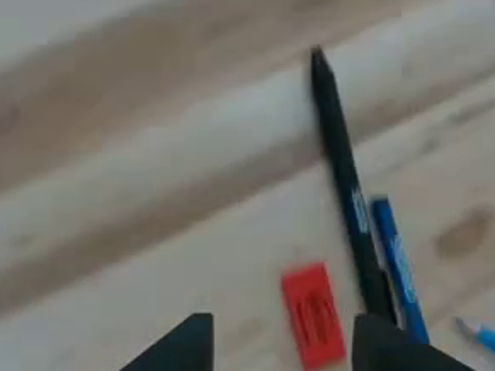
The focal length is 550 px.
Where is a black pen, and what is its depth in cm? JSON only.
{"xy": [324, 80], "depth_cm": 23.3}
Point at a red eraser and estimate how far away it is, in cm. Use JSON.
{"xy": [308, 291], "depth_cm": 24.7}
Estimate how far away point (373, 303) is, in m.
0.255
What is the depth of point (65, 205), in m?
0.216
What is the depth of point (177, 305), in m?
0.233
